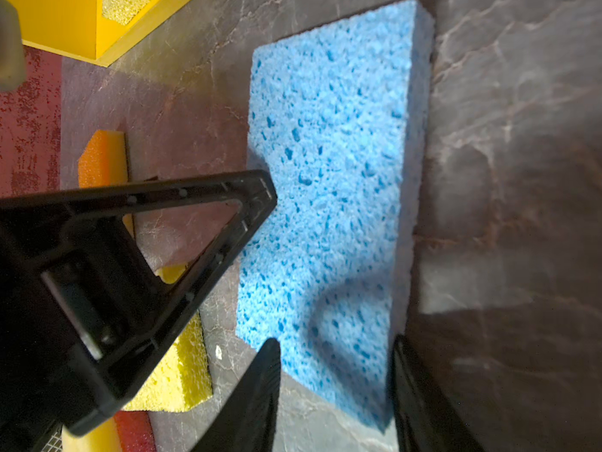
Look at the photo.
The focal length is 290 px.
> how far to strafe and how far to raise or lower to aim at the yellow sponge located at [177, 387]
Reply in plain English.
Approximately 87 millimeters to the left and 77 millimeters down.
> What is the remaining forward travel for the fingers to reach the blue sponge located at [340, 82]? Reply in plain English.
Approx. 39 millimeters.
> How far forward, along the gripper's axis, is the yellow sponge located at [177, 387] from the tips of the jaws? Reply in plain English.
37 millimeters more.
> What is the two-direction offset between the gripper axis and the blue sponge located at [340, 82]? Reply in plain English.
Approximately 3 millimeters to the right and 75 millimeters up.
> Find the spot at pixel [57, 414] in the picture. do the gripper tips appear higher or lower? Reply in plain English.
The gripper tips are higher in the picture.
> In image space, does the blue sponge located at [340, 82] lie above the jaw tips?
Yes.
